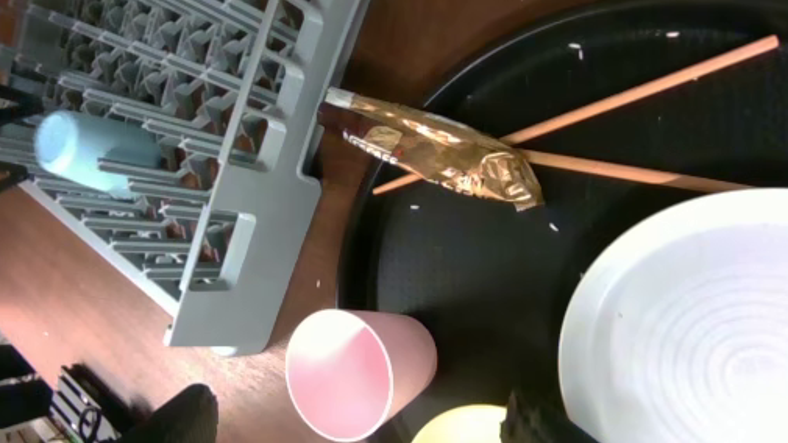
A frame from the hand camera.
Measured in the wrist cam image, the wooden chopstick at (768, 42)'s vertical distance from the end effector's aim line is 5.0 cm up.
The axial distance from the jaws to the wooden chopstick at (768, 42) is 19.8 cm.
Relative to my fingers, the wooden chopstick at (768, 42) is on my right.
